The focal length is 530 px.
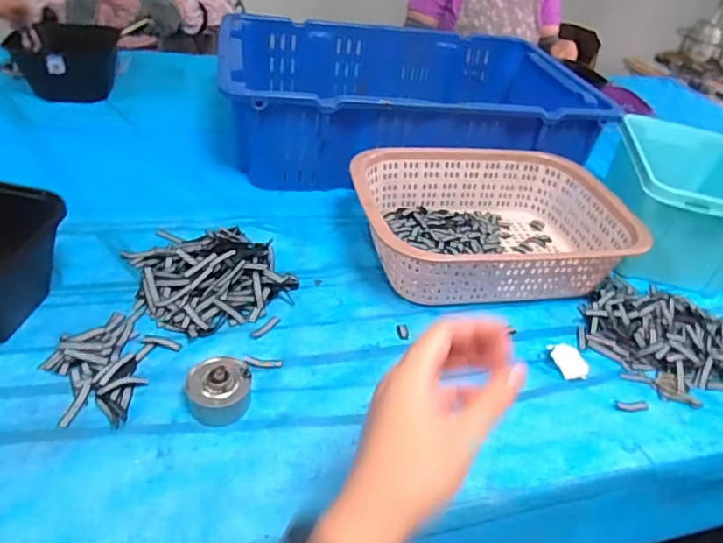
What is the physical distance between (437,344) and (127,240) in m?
0.55

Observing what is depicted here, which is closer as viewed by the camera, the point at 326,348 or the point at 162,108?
the point at 326,348

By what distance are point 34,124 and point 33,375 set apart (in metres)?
0.61

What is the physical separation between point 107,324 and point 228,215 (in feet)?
0.84

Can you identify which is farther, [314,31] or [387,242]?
[314,31]

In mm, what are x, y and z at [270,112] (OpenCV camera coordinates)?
(-131, -231, 765)

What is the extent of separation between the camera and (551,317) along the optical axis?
692 mm

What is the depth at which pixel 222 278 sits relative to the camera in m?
0.63

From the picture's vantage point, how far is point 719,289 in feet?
2.48

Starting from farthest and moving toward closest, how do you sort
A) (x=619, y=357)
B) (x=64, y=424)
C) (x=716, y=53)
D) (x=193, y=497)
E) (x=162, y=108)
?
(x=716, y=53), (x=162, y=108), (x=619, y=357), (x=64, y=424), (x=193, y=497)

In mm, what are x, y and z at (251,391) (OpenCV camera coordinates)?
(-112, 122, 546)

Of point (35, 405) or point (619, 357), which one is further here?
point (619, 357)

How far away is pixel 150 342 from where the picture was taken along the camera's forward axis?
0.58 m

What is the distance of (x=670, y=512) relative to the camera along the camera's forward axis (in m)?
0.59

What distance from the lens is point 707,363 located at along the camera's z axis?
0.63m

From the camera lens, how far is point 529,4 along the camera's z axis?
59.76 inches

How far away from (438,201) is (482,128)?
0.14 m

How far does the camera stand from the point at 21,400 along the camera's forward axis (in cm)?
52.4

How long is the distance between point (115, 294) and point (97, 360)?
0.12 metres

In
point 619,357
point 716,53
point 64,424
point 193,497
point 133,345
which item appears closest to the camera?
point 193,497

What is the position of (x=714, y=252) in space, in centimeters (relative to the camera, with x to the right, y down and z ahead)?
(49.5, -2.6, 72.3)

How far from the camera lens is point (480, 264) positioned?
633 millimetres

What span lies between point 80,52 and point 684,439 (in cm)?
116.1
